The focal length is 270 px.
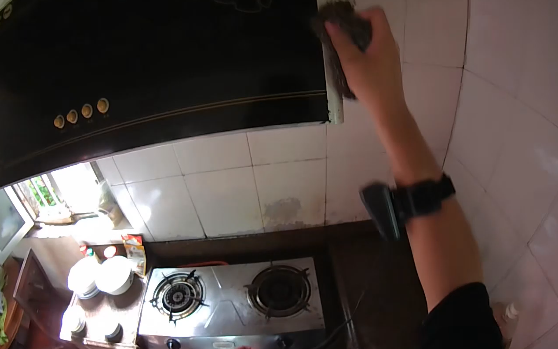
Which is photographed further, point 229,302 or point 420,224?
point 229,302

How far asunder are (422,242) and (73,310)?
1.419m

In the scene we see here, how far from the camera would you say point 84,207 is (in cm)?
108.6

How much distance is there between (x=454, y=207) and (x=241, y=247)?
101.5 centimetres

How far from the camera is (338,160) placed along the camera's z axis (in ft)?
2.999

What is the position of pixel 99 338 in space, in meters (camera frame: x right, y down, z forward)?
(-0.749, 0.649, 0.774)

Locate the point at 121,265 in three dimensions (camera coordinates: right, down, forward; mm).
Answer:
(-709, 389, 1014)

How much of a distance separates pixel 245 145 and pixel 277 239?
468 millimetres

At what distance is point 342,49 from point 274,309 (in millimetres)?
869

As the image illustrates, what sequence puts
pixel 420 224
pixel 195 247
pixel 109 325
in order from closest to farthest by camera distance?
pixel 420 224 < pixel 109 325 < pixel 195 247

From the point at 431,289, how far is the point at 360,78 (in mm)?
256

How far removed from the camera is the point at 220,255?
120.1 centimetres

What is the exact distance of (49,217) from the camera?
46.31 inches

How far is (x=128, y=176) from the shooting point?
0.912 m

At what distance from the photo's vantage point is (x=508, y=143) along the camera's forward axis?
59.1cm

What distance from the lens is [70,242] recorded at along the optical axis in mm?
1147

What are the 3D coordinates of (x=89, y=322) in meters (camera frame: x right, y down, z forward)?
(-0.838, 0.619, 0.836)

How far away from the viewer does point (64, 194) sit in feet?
3.571

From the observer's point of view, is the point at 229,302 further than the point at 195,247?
No

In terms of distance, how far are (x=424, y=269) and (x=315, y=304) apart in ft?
2.336

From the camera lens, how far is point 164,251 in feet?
3.728

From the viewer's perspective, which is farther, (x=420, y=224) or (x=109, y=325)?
(x=109, y=325)

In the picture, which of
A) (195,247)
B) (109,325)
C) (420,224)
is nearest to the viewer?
(420,224)
